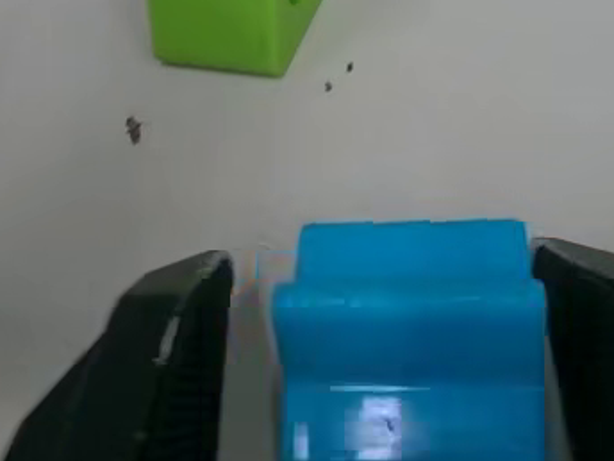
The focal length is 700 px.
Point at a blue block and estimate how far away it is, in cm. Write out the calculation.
Position in the image: (409, 324)
Edge pixels: (281, 357), (543, 354)
Span in the image = √((543 - 281)² + (357 - 354)²) = 262 px
Real span ≈ 3.1 cm
Distance from the camera = focal length × real span / span in the image = 700 × 3.1 / 262 = 8.3 cm
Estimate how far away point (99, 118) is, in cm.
14.2
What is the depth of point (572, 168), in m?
0.11
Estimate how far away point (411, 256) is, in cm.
9.2
